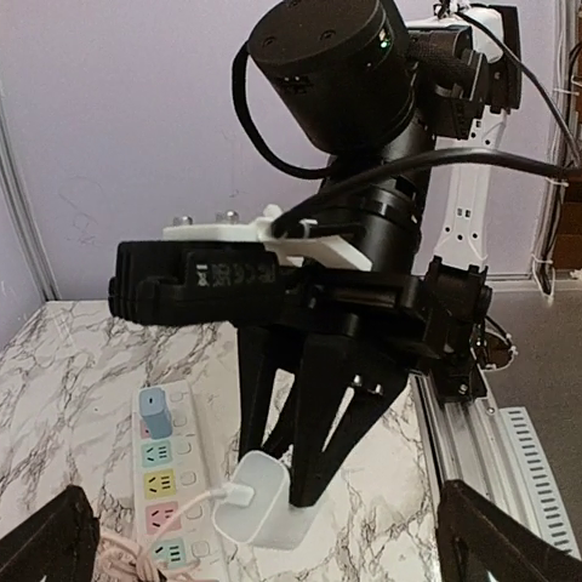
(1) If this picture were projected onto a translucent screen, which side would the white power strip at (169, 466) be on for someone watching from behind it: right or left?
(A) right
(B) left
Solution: A
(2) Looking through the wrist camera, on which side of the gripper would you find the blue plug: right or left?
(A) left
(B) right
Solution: A
